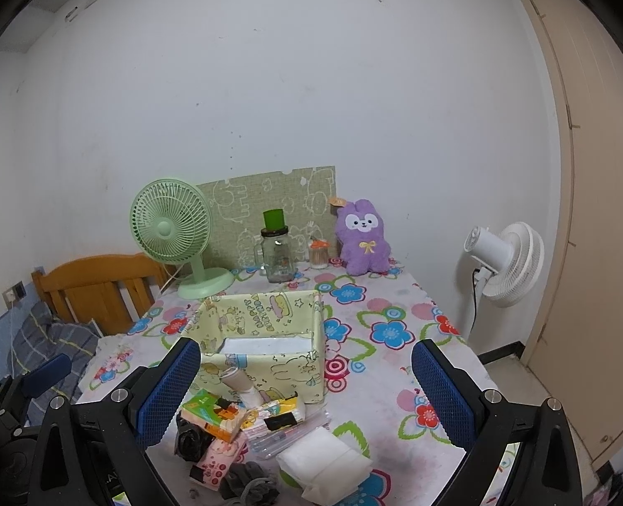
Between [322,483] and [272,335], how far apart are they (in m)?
0.276

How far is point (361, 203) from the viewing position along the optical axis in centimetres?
72.4

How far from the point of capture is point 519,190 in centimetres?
75.2

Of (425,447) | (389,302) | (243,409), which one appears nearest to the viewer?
(425,447)

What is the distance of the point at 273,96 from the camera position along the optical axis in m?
0.631

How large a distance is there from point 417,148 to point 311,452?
0.796 metres

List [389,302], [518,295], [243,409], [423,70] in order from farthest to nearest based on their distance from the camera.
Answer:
[423,70] > [518,295] > [389,302] > [243,409]

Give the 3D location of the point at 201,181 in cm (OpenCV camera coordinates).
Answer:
(-32.9, -22.0, 70.1)

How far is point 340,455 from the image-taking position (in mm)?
201

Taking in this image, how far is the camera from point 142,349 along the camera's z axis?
0.414 metres

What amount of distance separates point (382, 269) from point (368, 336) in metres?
0.268

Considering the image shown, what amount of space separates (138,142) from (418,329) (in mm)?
929

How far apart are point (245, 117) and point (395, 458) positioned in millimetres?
811

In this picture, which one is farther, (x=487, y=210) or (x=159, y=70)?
(x=487, y=210)

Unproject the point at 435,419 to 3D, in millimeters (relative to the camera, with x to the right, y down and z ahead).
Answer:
(156, 204, 241)

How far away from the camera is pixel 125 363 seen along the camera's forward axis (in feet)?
1.219

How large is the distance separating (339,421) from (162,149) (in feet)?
2.719

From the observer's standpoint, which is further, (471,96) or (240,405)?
(471,96)

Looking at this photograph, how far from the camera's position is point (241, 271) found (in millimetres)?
765

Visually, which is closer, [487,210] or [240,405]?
[240,405]

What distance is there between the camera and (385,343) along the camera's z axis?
0.398 meters

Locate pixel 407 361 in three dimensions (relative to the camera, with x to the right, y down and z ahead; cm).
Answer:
(15.0, 16.6, 35.0)

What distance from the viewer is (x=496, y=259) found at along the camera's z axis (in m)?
0.628
